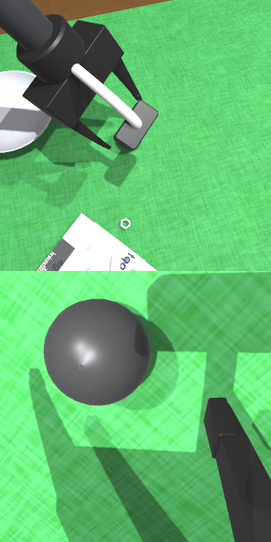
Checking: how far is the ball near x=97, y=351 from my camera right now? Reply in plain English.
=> Estimated at 5.2in.
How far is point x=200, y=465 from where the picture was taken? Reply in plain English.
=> Approximately 7.7in.
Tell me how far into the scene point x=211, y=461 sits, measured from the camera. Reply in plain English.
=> 7.6in from the camera.
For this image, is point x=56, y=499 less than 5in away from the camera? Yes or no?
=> No.
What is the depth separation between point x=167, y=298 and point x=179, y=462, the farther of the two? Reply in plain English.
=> 1.3in.
